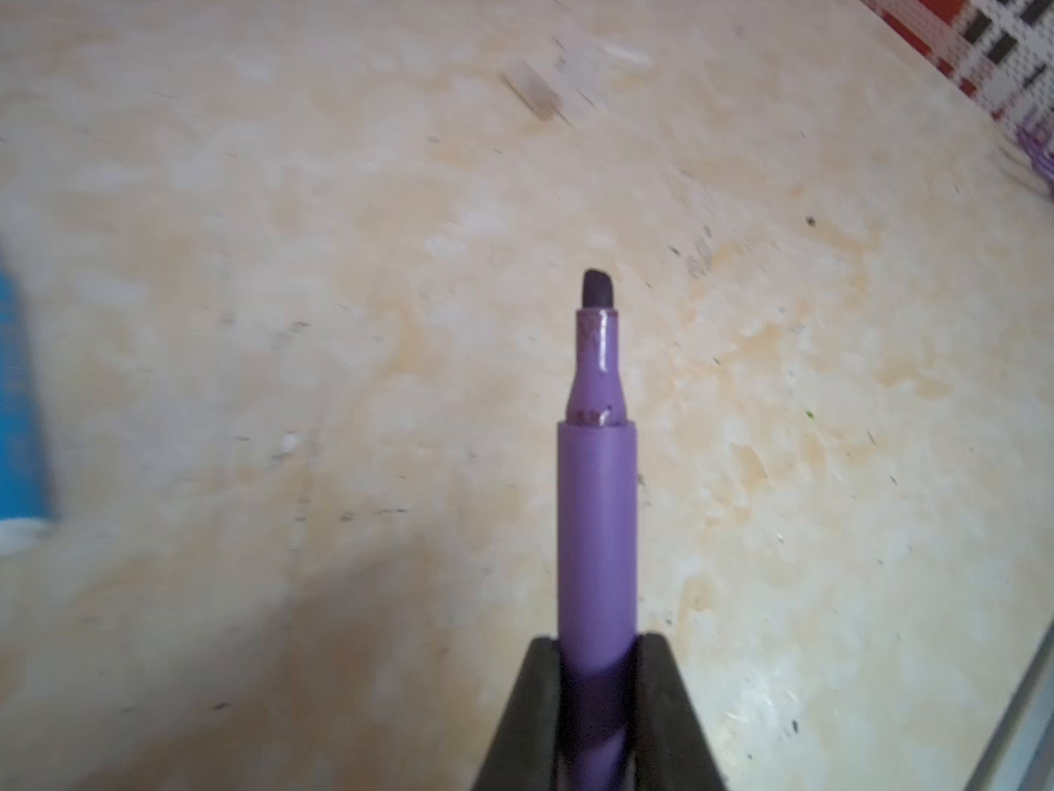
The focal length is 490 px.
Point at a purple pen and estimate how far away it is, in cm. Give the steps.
Location: (584, 441)
Endpoints: (557, 548), (636, 548)
Size in the image = 636 - 557 = 79 px
Real size ≈ 1.3 cm
Distance from the camera = focal length * real size / size in the image = 490 * 1.3 / 79 = 8.1 cm
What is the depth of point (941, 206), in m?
0.368
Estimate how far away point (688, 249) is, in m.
0.278
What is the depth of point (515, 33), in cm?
32.7
